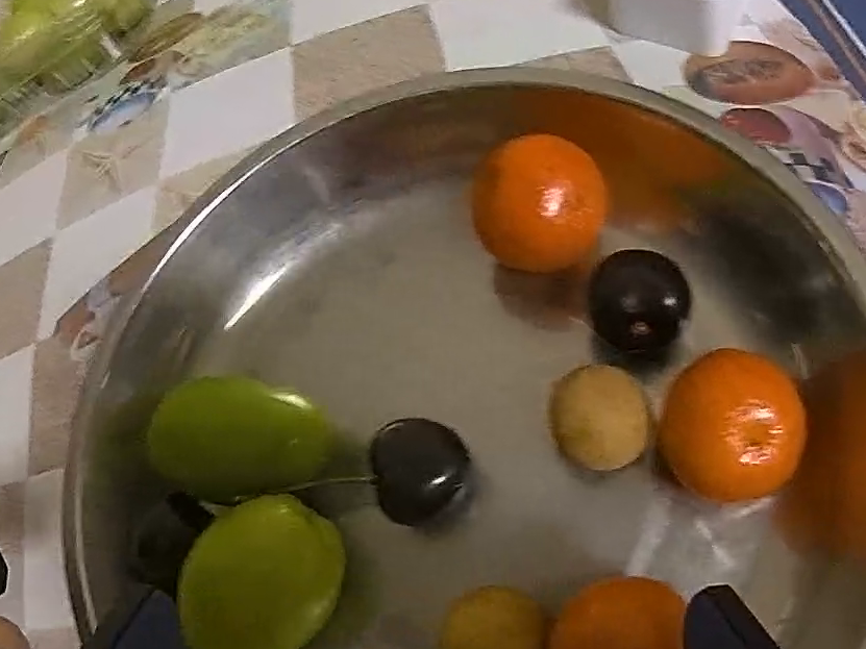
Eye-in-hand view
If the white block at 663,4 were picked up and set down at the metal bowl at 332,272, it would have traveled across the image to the left.
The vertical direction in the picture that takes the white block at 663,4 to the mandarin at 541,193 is down.
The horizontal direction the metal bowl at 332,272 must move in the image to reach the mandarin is right.
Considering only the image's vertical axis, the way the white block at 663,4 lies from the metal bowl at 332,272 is up.
